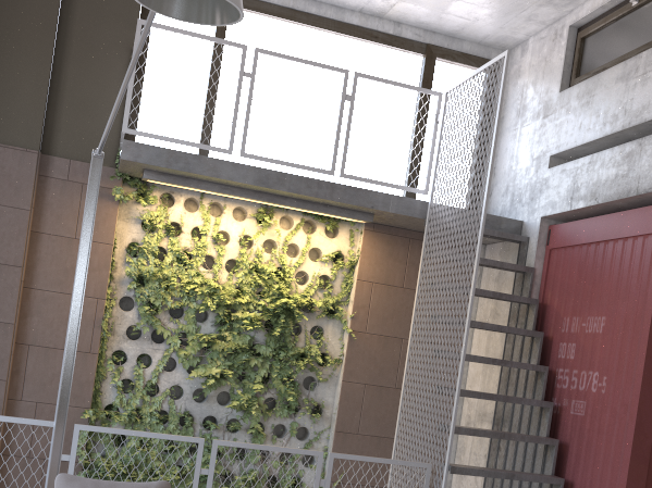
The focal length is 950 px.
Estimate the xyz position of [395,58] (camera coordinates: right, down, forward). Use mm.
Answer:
(710, -1839, 9892)

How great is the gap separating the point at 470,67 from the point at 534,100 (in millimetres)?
1046

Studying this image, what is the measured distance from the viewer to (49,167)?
8875mm

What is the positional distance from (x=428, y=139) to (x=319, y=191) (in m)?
1.86

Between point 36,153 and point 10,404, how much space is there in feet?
7.29

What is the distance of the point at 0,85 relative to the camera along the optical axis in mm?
8739

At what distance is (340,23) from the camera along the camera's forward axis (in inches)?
385

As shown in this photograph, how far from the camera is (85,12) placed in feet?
29.8

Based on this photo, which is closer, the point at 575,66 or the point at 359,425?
the point at 575,66

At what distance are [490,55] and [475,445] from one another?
158 inches

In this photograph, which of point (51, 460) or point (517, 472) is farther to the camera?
point (517, 472)

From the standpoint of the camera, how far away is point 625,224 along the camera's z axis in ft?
24.1

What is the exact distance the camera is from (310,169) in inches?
336

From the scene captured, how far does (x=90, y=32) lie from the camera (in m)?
9.07

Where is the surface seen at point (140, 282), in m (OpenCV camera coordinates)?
(-1.75, 0.38, 9.30)

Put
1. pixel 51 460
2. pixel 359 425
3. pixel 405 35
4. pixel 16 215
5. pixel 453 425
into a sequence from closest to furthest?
1. pixel 51 460
2. pixel 453 425
3. pixel 16 215
4. pixel 359 425
5. pixel 405 35

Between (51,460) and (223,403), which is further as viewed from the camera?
(223,403)

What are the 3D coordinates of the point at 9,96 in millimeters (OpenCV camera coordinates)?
(-2714, -1242, 8747)

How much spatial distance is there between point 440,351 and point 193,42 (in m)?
3.87

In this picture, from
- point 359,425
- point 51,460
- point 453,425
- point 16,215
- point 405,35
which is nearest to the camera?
point 51,460

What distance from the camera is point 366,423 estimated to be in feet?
30.6

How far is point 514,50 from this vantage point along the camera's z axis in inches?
394

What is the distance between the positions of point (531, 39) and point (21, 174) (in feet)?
16.3
